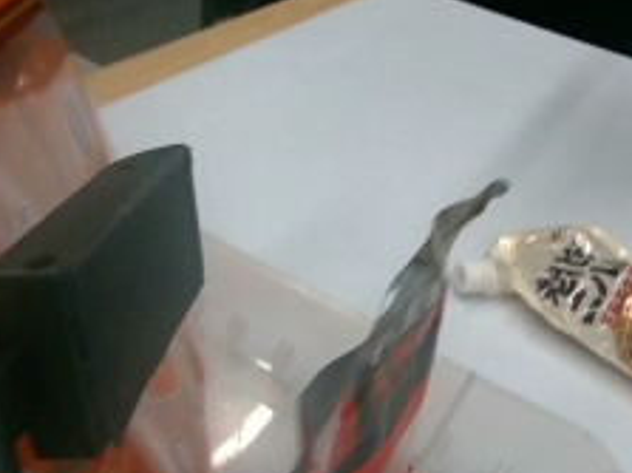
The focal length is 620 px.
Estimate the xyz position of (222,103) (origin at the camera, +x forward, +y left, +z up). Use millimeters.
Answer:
(452, 66, 97)

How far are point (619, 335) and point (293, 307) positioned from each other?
16.7 centimetres

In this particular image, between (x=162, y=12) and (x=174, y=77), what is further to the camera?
(x=162, y=12)

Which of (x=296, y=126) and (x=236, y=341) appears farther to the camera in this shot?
(x=296, y=126)

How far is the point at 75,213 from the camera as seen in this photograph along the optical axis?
0.08 m

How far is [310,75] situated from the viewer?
49.7 cm

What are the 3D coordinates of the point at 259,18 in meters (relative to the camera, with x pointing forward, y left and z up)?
(0.613, 0.055, 0.218)

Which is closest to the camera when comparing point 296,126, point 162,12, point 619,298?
point 619,298

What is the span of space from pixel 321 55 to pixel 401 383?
1.371 feet

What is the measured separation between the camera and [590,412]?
0.27 m

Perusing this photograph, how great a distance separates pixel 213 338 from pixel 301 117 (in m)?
0.21

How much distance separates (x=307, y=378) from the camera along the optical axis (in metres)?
0.26

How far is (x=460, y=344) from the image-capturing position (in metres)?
0.30

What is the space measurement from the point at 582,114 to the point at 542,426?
356 mm

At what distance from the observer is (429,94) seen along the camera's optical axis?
0.49 meters

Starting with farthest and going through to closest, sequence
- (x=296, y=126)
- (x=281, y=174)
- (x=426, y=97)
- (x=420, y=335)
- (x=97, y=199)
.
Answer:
(x=426, y=97), (x=296, y=126), (x=281, y=174), (x=420, y=335), (x=97, y=199)

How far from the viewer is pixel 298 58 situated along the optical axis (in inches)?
20.41

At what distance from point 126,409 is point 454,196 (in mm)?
326

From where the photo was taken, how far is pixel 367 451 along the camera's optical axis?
15.0 centimetres

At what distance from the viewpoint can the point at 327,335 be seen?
0.812 feet

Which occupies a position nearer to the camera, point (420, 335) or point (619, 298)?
point (420, 335)

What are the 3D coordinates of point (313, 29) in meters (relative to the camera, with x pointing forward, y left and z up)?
(0.566, 0.002, 0.192)

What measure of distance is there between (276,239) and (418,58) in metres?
0.28
